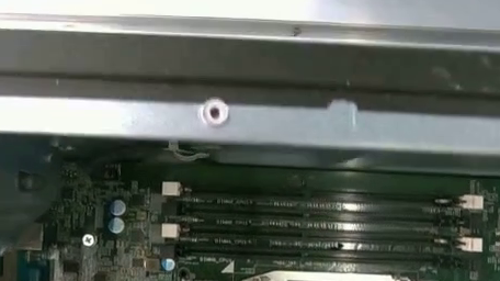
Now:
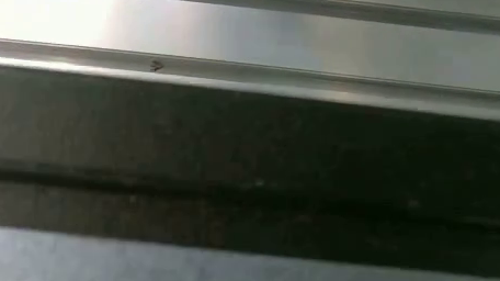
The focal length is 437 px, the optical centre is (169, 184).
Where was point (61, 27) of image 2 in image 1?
[219, 2]
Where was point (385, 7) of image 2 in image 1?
out of view
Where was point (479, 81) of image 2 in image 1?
out of view
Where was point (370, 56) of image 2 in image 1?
[482, 12]
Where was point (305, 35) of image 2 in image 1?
out of view
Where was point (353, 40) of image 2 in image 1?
out of view
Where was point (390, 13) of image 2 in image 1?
out of view
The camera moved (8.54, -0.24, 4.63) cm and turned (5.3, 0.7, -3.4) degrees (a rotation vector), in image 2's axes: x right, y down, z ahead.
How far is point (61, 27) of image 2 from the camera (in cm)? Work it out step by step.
Same point in image 1: (219, 2)
Lens distortion: small
With the camera's turn undone = (219, 2) rotated by (-5.3, -0.7, 3.4) degrees = (221, 51)
Parallax in x = 221 - 61 = 160 px
Pixels from centre = 221 - 169 = 52 px
Depth = (focal length × move right - pixels from centre × move ahead) / parallax = (437 × 8.54 - 52 × 4.63) / 160 = (3731.98 - 240.76) / 160 = 3491.22 / 160 = 21.8 cm
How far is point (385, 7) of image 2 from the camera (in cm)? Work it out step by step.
Same point in image 1: out of view, so can't triangulate
Depth ≈ 22.1 cm
